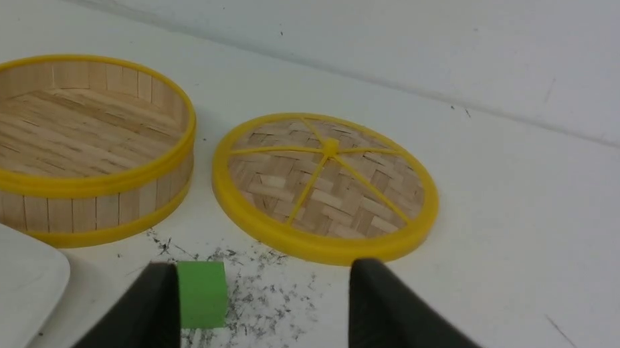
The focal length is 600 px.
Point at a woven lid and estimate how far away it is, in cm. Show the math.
Position in the image: (324, 190)
Edges: (215, 156), (431, 222)
Size in the image = √((431 - 215)² + (222 - 156)²) = 226 px
Physical size ≈ 21.1 cm
Depth = focal length × physical size / size in the image = 600 × 21.1 / 226 = 56.0 cm
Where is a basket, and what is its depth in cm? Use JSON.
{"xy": [66, 128], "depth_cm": 59.2}
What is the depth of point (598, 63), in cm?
69.6
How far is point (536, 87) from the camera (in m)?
0.74
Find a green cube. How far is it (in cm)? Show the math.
Position in the image: (202, 288)
Edges: (200, 261), (206, 328)
Size in the image = √((206 - 200)² + (328 - 261)²) = 67 px
Physical size ≈ 4.8 cm
Depth = focal length × physical size / size in the image = 600 × 4.8 / 67 = 43.0 cm
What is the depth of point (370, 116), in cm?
73.1
